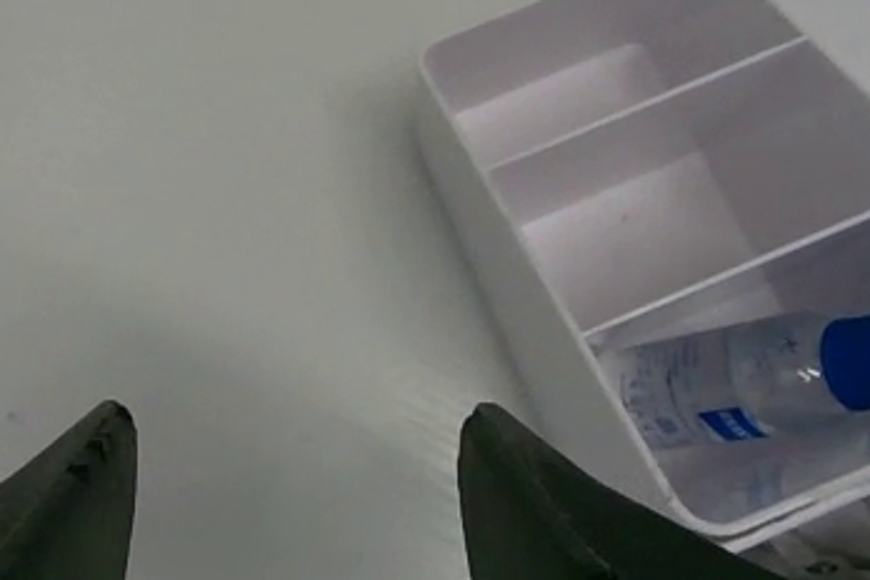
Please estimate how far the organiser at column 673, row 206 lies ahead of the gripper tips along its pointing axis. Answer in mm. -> About 158 millimeters, forward only.
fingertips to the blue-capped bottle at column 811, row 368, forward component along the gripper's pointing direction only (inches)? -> It's 2.3 inches.
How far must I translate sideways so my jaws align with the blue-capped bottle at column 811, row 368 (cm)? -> Something like 12.5 centimeters to the right.
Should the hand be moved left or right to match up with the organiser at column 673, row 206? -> Right, that's it.
